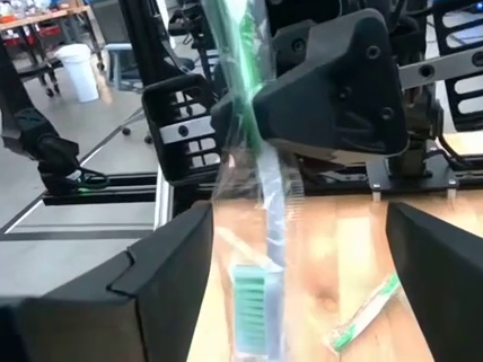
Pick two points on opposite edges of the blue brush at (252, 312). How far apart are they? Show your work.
True size ≈ 1.4 cm
Edge pixels: (235, 312), (281, 312)
Size in the image = 281 - 235 = 46 px
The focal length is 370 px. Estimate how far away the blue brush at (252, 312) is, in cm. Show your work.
Depth = focal length × true size / size in the image = 370 × 1.4 / 46 = 11.3 cm
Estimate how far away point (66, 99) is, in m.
4.482
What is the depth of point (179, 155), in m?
0.210
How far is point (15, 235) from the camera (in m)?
2.090
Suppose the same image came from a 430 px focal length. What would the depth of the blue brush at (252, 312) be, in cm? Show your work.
Depth = focal length × true size / size in the image = 430 × 1.4 / 46 = 13.1 cm
